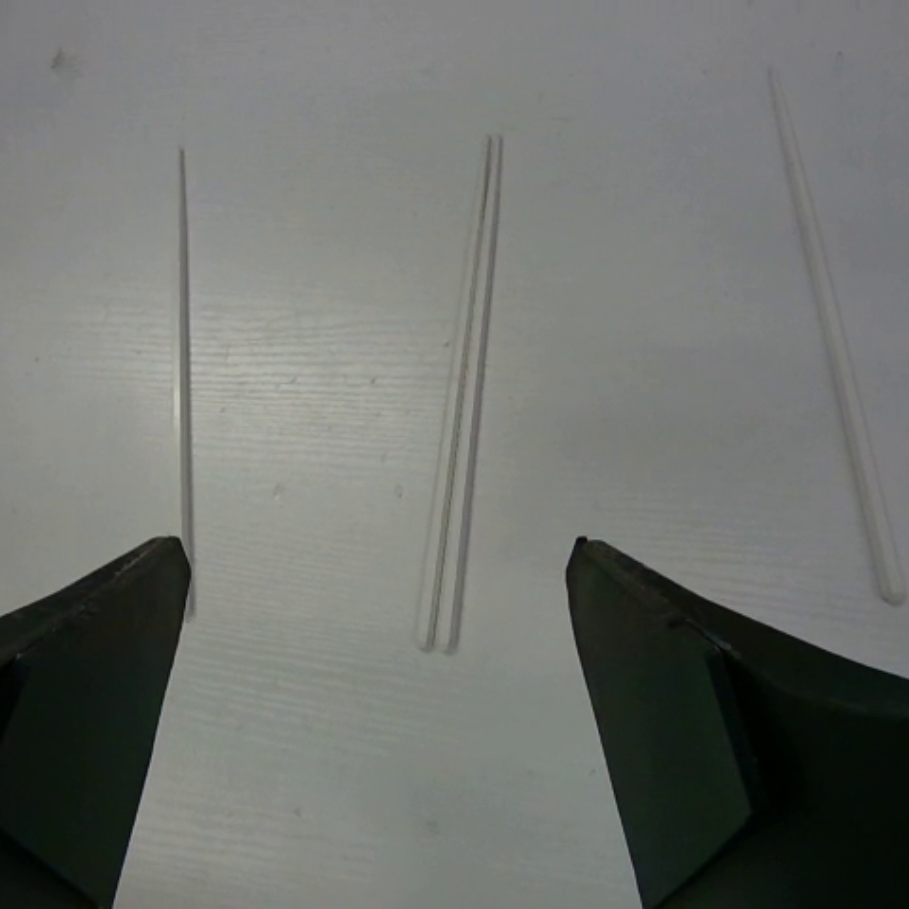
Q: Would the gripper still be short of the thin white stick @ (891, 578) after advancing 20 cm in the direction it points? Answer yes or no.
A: No.
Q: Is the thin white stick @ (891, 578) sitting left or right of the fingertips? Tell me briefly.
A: Should be right.
